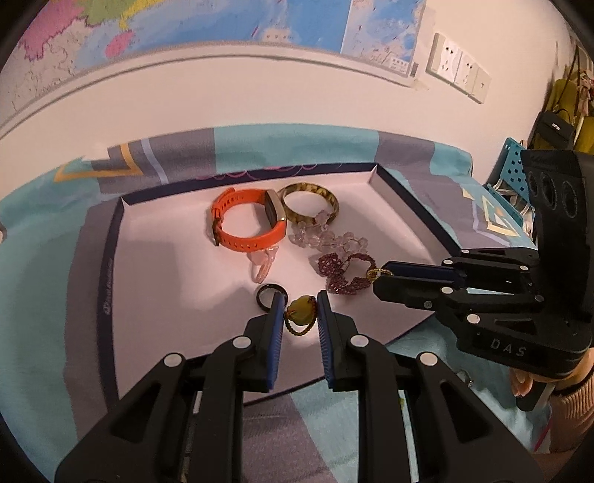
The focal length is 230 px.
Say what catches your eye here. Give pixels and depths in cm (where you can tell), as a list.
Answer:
- tortoiseshell bangle (308, 201)
- maroon bead bracelet (340, 274)
- yellow-green bead (302, 313): 11.8 cm
- black ring (265, 298)
- blue perforated rack (514, 163)
- clear bead bracelet (327, 237)

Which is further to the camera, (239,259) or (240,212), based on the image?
(240,212)

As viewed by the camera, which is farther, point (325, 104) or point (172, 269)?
point (325, 104)

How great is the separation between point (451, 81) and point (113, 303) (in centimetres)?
58.8

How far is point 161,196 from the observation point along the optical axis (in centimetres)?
18.5

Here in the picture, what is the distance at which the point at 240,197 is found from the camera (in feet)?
0.692

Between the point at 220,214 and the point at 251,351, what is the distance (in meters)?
0.142

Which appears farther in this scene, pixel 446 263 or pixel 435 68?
pixel 435 68

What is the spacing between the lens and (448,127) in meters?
0.389

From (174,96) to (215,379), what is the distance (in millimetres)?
282

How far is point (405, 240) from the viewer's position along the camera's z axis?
0.739 feet

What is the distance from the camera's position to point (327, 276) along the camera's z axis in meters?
0.177

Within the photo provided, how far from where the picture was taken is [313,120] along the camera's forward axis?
296 mm

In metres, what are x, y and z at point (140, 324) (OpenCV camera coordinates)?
(-0.110, 0.059, 0.123)

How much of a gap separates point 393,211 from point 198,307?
0.231 meters

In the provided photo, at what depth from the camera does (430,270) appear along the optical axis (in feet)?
0.429

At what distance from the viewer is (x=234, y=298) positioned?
0.153 meters

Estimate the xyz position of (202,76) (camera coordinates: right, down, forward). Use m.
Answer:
(-0.111, -0.190, 0.197)
